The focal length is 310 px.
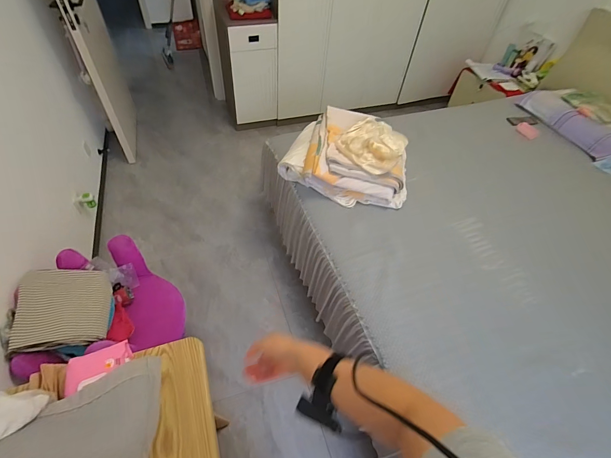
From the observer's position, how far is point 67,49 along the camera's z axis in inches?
65.23

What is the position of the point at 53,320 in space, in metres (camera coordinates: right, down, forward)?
(-0.790, 0.285, 0.952)

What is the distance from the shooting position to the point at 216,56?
2449 millimetres

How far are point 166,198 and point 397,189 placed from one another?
1.462 meters

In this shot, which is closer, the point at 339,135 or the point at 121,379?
the point at 121,379

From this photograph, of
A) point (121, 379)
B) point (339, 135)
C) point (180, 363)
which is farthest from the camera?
point (339, 135)

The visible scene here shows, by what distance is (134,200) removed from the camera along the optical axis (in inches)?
78.21

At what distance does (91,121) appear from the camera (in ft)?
6.318

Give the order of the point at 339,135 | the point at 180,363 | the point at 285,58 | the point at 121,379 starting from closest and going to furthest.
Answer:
the point at 121,379
the point at 180,363
the point at 339,135
the point at 285,58

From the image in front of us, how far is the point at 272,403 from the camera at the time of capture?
1296 millimetres

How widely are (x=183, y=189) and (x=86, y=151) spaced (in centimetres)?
58.3

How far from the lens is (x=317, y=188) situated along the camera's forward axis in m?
1.315

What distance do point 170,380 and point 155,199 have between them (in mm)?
1556

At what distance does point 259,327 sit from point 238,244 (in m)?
0.492

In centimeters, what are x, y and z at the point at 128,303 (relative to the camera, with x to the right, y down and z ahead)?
(-69.0, 29.0, 119.7)

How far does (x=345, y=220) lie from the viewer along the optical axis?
1.255m

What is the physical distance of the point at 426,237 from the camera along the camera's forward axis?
111.1 centimetres

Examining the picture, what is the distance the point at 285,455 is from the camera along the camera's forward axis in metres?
1.204

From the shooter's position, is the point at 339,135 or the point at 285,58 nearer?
the point at 339,135

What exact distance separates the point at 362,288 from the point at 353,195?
0.406m

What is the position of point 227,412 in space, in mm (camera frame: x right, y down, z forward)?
(-312, 722, 1250)

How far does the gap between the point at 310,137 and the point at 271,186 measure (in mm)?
375
